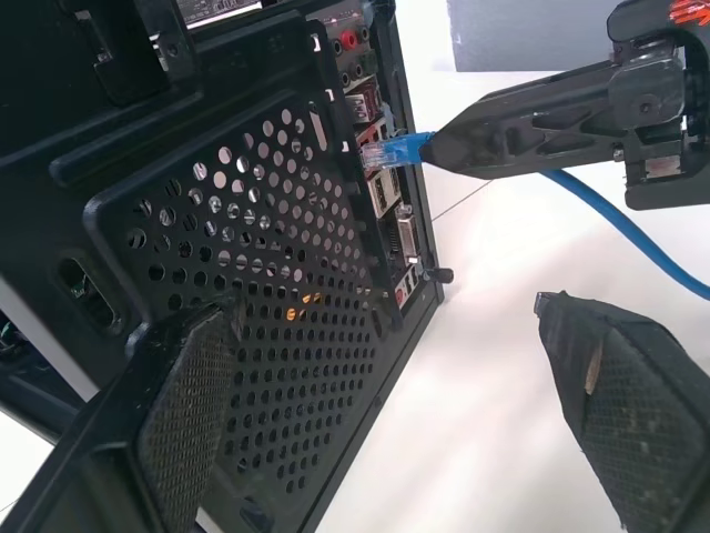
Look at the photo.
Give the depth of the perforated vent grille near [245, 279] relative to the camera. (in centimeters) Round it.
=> 14 centimeters.
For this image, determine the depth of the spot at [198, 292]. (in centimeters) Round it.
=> Estimated at 13 centimeters.
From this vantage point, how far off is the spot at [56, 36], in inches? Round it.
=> It's 4 inches away.
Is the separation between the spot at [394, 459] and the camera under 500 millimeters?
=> yep
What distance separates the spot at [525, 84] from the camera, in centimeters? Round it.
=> It's about 15 centimeters away.
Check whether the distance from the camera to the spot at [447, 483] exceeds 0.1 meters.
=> yep
